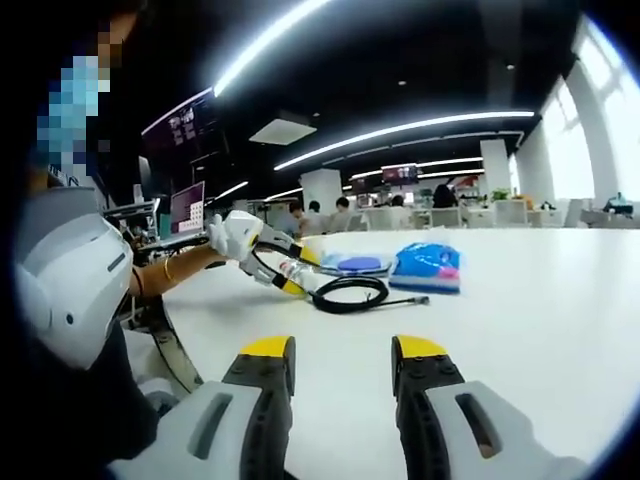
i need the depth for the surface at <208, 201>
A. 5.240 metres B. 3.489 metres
A
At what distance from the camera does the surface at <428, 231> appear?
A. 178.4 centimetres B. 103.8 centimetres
B
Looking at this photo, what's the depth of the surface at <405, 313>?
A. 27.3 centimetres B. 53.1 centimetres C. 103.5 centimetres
A
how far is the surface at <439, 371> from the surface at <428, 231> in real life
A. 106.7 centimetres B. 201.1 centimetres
A
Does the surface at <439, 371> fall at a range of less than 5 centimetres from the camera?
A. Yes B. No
B
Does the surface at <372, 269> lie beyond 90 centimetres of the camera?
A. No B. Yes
A
